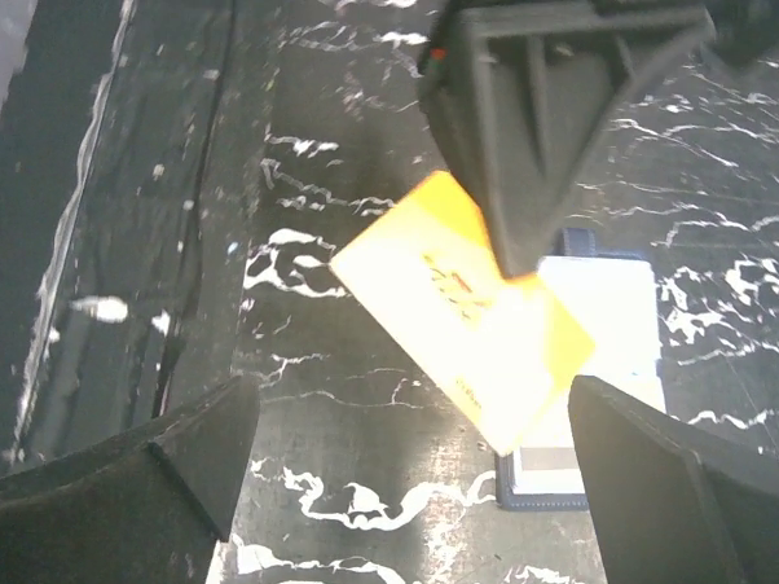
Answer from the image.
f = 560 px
Would the hand remain short of the card following a 90 millimetres forward move along its axis? (yes/no)
no
Does the card lie on the left-hand or right-hand side of the gripper?
right
